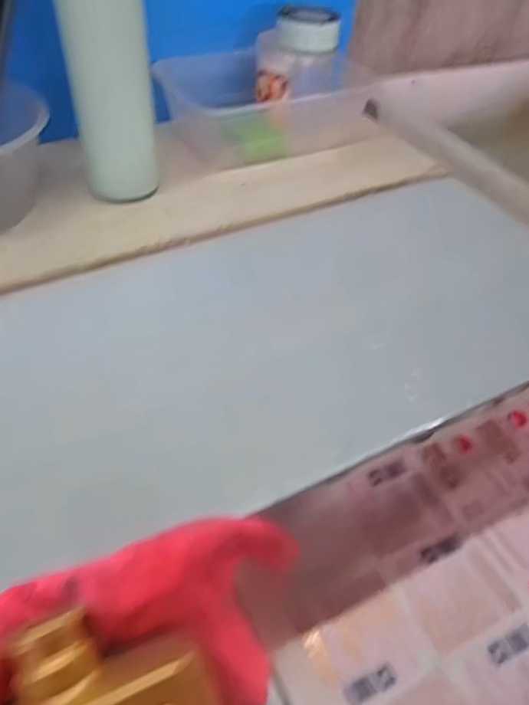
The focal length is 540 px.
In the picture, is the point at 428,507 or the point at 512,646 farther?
the point at 428,507

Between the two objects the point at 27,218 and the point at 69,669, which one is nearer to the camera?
the point at 69,669

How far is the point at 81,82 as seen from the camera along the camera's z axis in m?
0.425

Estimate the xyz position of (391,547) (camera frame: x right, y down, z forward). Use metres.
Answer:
(0.097, 0.149, 0.415)

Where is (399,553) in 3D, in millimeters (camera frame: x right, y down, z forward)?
(102, 153, 413)

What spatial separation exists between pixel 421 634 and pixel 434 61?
726 millimetres

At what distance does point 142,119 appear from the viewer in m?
0.461

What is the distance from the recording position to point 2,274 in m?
0.418

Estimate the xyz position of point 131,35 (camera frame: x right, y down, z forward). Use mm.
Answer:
(-101, -241, 413)

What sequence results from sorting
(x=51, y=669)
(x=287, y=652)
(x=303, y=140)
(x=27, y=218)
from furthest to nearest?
(x=303, y=140) > (x=27, y=218) > (x=287, y=652) > (x=51, y=669)

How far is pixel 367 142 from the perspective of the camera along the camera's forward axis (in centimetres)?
61.2

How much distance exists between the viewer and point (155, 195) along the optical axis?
0.517m

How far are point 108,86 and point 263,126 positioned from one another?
0.190 m

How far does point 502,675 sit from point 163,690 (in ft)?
0.851

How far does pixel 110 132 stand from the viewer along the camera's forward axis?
0.447 meters

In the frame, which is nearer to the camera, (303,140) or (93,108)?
(93,108)

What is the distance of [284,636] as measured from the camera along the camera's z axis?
36.4 cm

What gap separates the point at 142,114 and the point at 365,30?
0.372 meters

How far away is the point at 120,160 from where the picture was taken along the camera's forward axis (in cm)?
46.7

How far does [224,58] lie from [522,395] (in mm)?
475

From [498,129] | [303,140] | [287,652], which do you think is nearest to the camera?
[287,652]

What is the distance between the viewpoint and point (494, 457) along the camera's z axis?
0.481 m

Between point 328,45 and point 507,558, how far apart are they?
50.5 centimetres
